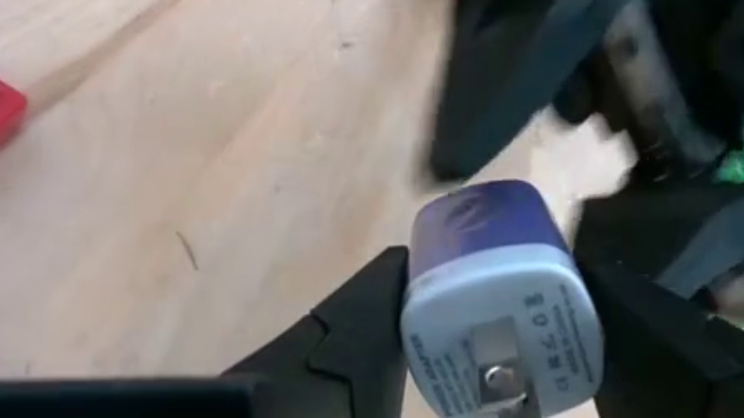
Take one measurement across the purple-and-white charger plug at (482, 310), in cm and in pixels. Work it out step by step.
Physical size ≈ 2.8 cm
Opposite edges: (403, 341), (580, 274)
Size in pixels = √((580 - 403)² + (341 - 274)²) = 189 px
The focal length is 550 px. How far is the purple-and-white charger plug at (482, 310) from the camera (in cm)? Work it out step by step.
Depth = focal length · physical size / size in pixels = 550 · 2.8 / 189 = 8.1 cm
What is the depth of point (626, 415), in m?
0.079
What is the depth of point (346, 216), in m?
0.215
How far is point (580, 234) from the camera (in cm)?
14.4
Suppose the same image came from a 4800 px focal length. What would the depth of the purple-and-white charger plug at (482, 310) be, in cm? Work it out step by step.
Depth = focal length · physical size / size in pixels = 4800 · 2.8 / 189 = 71.1 cm
